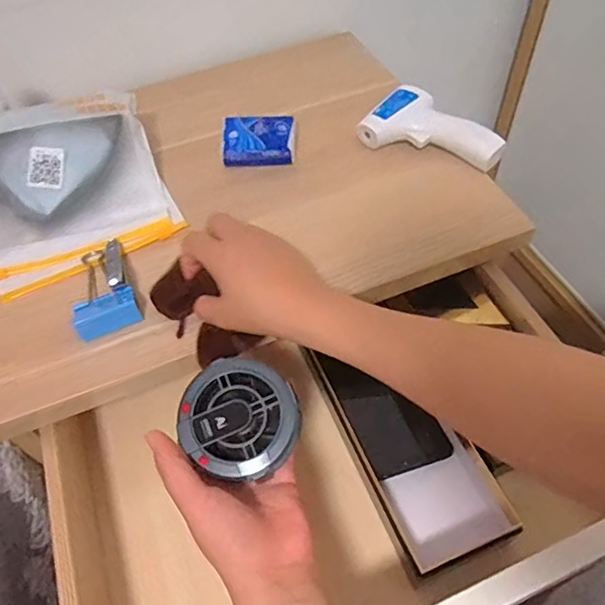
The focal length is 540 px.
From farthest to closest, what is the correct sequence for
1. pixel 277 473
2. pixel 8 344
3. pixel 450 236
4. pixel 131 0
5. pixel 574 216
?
pixel 574 216
pixel 131 0
pixel 450 236
pixel 8 344
pixel 277 473

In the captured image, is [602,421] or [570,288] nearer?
[602,421]

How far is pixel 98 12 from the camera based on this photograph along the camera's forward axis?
0.631m

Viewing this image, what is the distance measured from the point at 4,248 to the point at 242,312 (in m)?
0.253

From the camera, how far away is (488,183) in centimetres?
52.9

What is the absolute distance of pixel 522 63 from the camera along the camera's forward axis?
2.720ft

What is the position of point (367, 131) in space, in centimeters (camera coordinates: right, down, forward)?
(6.8, -17.6, 55.8)

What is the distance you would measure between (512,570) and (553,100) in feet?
2.305

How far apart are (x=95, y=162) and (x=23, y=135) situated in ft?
0.216

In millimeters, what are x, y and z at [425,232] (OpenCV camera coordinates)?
(116, -66, 510)

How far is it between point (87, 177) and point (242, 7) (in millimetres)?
306

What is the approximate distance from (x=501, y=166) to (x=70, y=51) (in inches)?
27.49

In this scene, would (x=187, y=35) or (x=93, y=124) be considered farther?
(x=187, y=35)

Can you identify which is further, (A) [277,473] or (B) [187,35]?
(B) [187,35]

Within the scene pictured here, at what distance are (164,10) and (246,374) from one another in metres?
0.502

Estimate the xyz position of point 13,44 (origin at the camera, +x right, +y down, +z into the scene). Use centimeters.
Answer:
(-32.8, -29.3, 61.3)

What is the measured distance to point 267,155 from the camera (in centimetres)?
54.7

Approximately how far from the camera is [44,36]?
2.047 feet

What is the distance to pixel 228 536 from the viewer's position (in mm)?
320

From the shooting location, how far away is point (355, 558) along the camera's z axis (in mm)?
445

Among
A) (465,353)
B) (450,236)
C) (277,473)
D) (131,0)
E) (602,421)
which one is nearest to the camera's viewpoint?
(602,421)

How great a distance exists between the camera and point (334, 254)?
497 mm

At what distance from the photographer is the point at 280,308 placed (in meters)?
0.375
